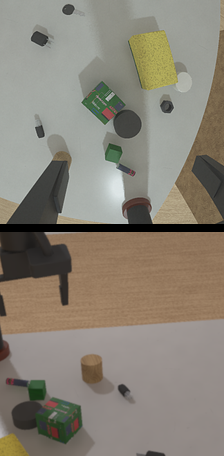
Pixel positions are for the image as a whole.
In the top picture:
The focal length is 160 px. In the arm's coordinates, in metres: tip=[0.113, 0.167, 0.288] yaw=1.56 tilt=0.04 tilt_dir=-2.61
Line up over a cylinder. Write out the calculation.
Cylinder: pixel (183, 82)
Where the gripper would land: (112, 106)
Offset right in the picture ~ 0.153 m
Offset up in the picture ~ 0.052 m
Picture right, in the arm's axes = (cos(yaw), sin(yaw)) = (cos(1.56), sin(1.56)) = (0.011, 1.000)
Picture up, in the arm's axes = (-sin(yaw), cos(yaw)) = (-1.000, 0.011)
Move = offset right * picture right + offset up * picture up = 0.153 * (0.011, 1.000) + 0.052 * (-1.000, 0.011) = (-0.050, 0.154) m
New position = tip + move = (0.113, 0.167) + (-0.050, 0.154) = (0.063, 0.321) m
Distance to move = sqrt((-0.050)**2 + 0.154**2) = 0.162 m
Lined up to begin with (within 0.02 m)? 0.162 >= 0.02, so no
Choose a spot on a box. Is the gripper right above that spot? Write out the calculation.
Box: pixel (103, 102)
Where the gripper would land: (112, 106)
Offset right in the picture ~ -0.017 m
Offset up in the picture ~ 0.006 m
Picture right, in the arm's axes = (cos(yaw), sin(yaw)) = (cos(1.56), sin(1.56)) = (0.011, 1.000)
Picture up, in the arm's axes = (-sin(yaw), cos(yaw)) = (-1.000, 0.011)
Move = offset right * picture right + offset up * picture up = -0.017 * (0.011, 1.000) + 0.006 * (-1.000, 0.011) = (-0.006, -0.017) m
New position = tip + move = (0.113, 0.167) + (-0.006, -0.017) = (0.107, 0.150) m
Distance to move = sqrt((-0.006)**2 + (-0.017)**2) = 0.018 m
Lined up (within 0.02 m)? 0.018 < 0.02, so yes
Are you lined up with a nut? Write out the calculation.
Nut: pixel (169, 108)
Where the gripper would land: (112, 106)
Offset right in the picture ~ 0.133 m
Offset up in the picture ~ -0.010 m
Picture right, in the arm's axes = (cos(yaw), sin(yaw)) = (cos(1.56), sin(1.56)) = (0.011, 1.000)
Picture up, in the arm's axes = (-sin(yaw), cos(yaw)) = (-1.000, 0.011)
Move = offset right * picture right + offset up * picture up = 0.133 * (0.011, 1.000) + (-0.010) * (-1.000, 0.011) = (0.011, 0.133) m
New position = tip + move = (0.113, 0.167) + (0.011, 0.133) = (0.124, 0.300) m
Distance to move = sqrt(0.011**2 + 0.133**2) = 0.133 m
Lined up (within 0.02 m)? 0.133 >= 0.02, so no
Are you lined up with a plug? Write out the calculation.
Plug: pixel (39, 128)
Where the gripper would land: (112, 106)
Offset right in the picture ~ -0.157 m
Offset up in the picture ~ -0.057 m
Picture right, in the arm's axes = (cos(yaw), sin(yaw)) = (cos(1.56), sin(1.56)) = (0.011, 1.000)
Picture up, in the arm's axes = (-sin(yaw), cos(yaw)) = (-1.000, 0.011)
Move = offset right * picture right + offset up * picture up = -0.157 * (0.011, 1.000) + (-0.057) * (-1.000, 0.011) = (0.055, -0.158) m
New position = tip + move = (0.113, 0.167) + (0.055, -0.158) = (0.168, 0.009) m
Distance to move = sqrt(0.055**2 + (-0.158)**2) = 0.167 m
Lined up (within 0.02 m)? 0.167 >= 0.02, so no
